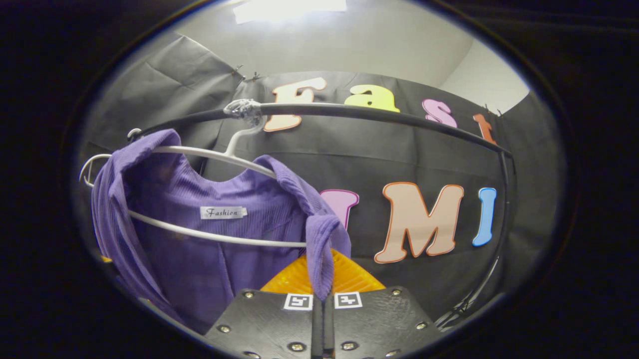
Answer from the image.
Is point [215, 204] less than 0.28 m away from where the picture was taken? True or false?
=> True.
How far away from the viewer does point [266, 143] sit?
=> 0.580 m.
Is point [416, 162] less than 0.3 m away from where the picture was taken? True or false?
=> False.
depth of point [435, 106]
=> 0.548 m.
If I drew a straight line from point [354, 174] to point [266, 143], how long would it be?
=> 0.356 m.
